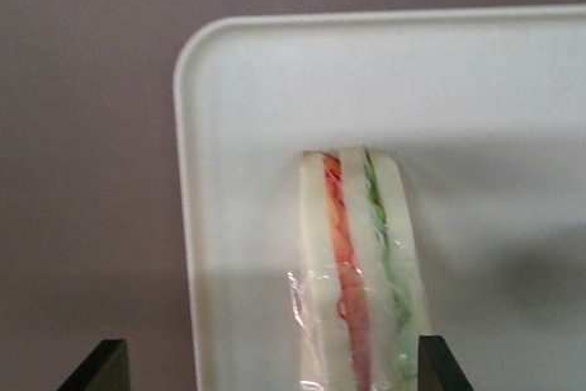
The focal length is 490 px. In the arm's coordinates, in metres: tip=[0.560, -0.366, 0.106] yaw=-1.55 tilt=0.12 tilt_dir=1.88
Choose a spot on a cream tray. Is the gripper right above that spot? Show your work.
Cream tray: at (506, 107)
Spot straight below the gripper: (296, 251)
Error right in the picture ≈ 0.099 m
Error up in the picture ≈ 0.063 m
Picture right, in the arm's axes = (cos(yaw), sin(yaw)) = (cos(-1.55), sin(-1.55)) = (0.021, -1.000)
Picture up, in the arm's axes = (-sin(yaw), cos(yaw)) = (1.000, 0.021)
Move = error right × picture right + error up × picture up = 0.099 × (0.021, -1.000) + 0.063 × (1.000, 0.021) = (0.065, -0.098) m
Target = tip + move = (0.560, -0.366) + (0.065, -0.098) = (0.625, -0.464) m
Length of the move = √(0.065² + (-0.098)²) = 0.118 m
Lined up (within 0.02 m)? 0.118 ≥ 0.02, so no
